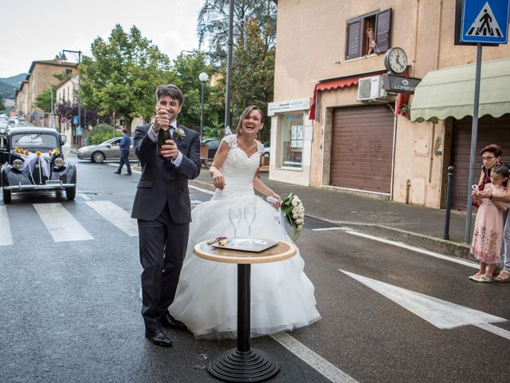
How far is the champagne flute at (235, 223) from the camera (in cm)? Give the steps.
Edges: (234, 208), (234, 237)
Actual size ≈ 24.5 cm
Apparent size = 237 - 208 = 29 px
Focal length ≈ 470 px
Depth = focal length * actual size / apparent size = 470 * 24.5 / 29 = 397.1 cm
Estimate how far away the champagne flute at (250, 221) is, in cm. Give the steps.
Edges: (250, 206), (249, 237)
Actual size ≈ 27.0 cm
Apparent size = sqrt((250 - 249)^2 + (237 - 206)^2) = 31 px
Depth = focal length * actual size / apparent size = 470 * 27.0 / 31 = 409.4 cm
